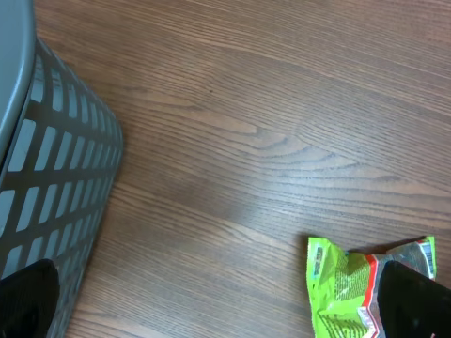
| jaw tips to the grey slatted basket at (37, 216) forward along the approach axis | 8.4 centimetres |
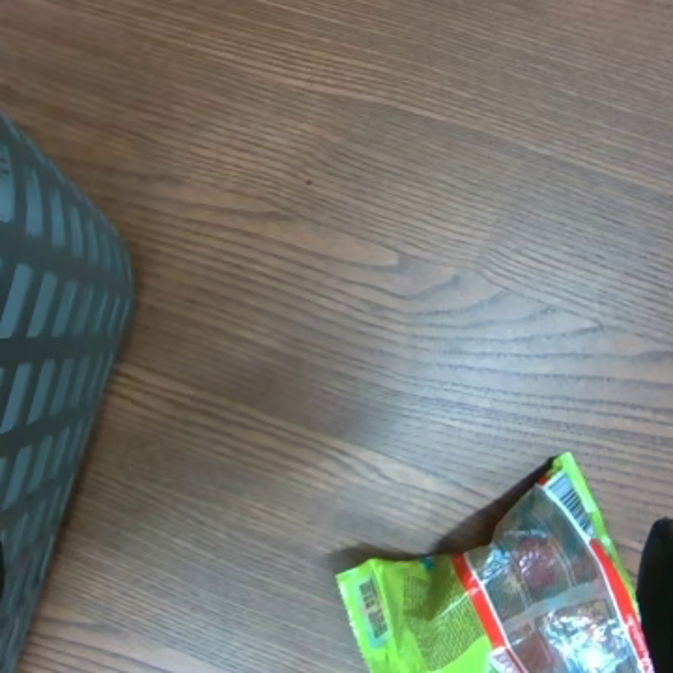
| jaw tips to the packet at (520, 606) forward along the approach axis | 16.7 centimetres |
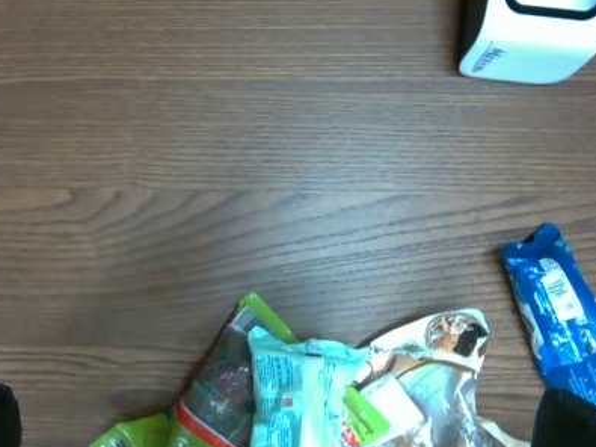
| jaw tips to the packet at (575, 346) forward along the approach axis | 22.0 centimetres |
